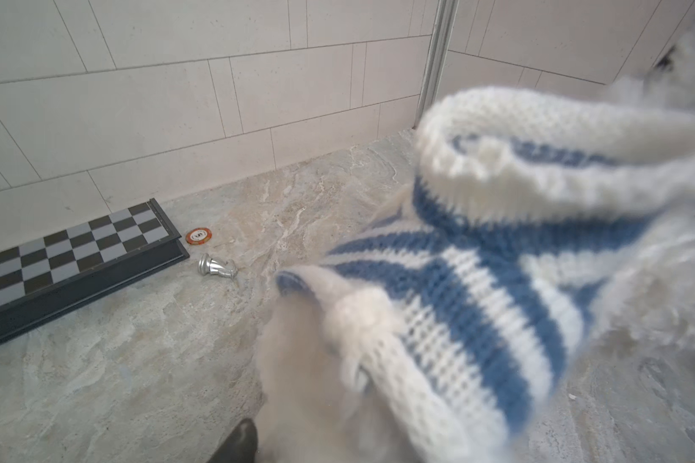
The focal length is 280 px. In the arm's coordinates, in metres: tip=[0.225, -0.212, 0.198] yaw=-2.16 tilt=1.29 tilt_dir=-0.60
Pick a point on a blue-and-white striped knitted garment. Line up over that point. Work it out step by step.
Blue-and-white striped knitted garment: pixel (440, 247)
Going straight down, the gripper lands: below the picture
Offset right in the picture ≈ 0.024 m
Offset up in the picture ≈ 0.015 m
Picture right, in the arm's axes = (cos(yaw), sin(yaw)) = (cos(-2.16), sin(-2.16)) = (-0.556, -0.831)
Picture up, in the arm's axes = (-sin(yaw), cos(yaw)) = (0.831, -0.556)
Move = offset right × picture right + offset up × picture up = 0.024 × (-0.556, -0.831) + 0.015 × (0.831, -0.556) = (-0.001, -0.028) m
Goal = tip + move = (0.225, -0.212) + (-0.001, -0.028) = (0.224, -0.240) m
Distance to move = √((-0.001)² + (-0.028)²) = 0.028 m
Already lined up (within 0.02 m)? 0.028 ≥ 0.02, so no
